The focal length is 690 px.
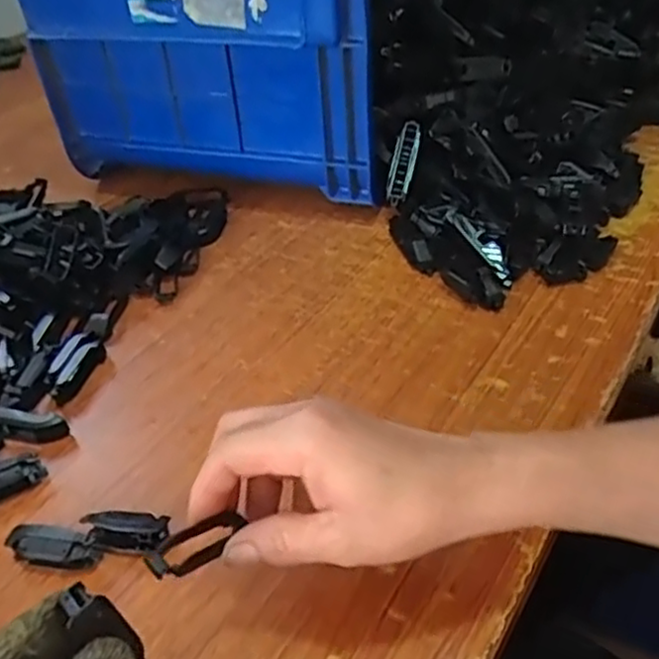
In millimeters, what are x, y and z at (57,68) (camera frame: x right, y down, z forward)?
(-237, -228, 631)

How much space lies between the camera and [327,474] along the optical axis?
0.301m

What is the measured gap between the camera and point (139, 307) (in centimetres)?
56.0

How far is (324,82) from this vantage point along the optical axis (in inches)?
22.14

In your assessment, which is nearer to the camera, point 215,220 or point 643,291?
point 643,291

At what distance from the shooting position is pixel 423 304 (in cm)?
54.3

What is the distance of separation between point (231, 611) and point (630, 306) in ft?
1.193

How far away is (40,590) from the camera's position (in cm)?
37.5

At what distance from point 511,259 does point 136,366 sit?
12.02 inches

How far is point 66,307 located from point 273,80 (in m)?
0.246

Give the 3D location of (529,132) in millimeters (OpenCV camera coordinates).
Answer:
(179, -176, 617)

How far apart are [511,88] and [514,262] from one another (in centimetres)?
20.5

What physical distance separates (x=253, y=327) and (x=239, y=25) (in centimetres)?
24.2

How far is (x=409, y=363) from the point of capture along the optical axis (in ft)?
1.615

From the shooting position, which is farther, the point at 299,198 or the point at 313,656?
the point at 299,198

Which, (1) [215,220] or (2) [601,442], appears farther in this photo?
(1) [215,220]

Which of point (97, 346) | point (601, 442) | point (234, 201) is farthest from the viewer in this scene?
point (234, 201)

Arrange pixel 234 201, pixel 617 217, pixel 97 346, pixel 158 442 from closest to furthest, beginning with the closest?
pixel 158 442
pixel 97 346
pixel 617 217
pixel 234 201

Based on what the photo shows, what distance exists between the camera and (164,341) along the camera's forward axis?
0.525 m

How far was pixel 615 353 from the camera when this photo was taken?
0.476 m

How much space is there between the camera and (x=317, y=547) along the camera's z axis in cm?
30.4

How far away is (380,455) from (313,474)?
3.1 centimetres

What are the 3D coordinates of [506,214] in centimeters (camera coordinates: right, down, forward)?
(14.8, -9.6, 57.3)
